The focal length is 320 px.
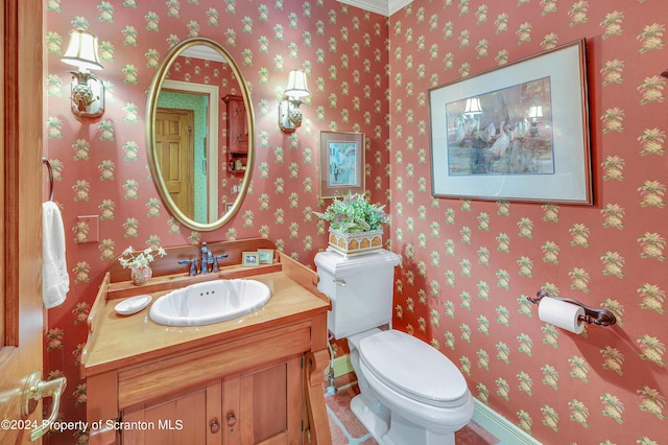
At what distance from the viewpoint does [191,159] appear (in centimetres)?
169

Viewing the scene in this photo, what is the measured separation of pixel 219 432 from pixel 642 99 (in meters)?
2.07

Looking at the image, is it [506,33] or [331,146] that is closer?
[506,33]

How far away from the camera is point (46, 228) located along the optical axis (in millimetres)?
1208

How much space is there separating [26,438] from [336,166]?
185 cm

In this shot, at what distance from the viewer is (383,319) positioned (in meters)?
2.06

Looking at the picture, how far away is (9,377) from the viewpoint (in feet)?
1.69

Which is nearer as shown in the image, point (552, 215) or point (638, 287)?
point (638, 287)

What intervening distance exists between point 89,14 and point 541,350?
2631 mm

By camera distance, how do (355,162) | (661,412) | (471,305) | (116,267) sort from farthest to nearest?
(355,162), (471,305), (116,267), (661,412)

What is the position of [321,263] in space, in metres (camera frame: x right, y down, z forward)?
(-0.07, 0.25, 1.95)

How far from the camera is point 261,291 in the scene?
5.14 feet

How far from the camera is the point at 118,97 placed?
5.03 feet

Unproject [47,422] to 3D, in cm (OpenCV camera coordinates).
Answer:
(-53, 37, 58)

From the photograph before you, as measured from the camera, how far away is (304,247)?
6.90ft

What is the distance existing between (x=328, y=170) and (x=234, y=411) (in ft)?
4.73

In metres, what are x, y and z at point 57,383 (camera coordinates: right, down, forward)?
(-0.56, 0.33, 0.64)

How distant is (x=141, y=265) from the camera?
5.08 ft

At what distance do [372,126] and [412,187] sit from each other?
537 millimetres

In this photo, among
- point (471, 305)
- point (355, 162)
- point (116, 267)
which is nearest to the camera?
point (116, 267)

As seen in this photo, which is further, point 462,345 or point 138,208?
point 462,345

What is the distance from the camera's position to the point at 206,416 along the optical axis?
125cm

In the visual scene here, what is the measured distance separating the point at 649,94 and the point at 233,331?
1778mm
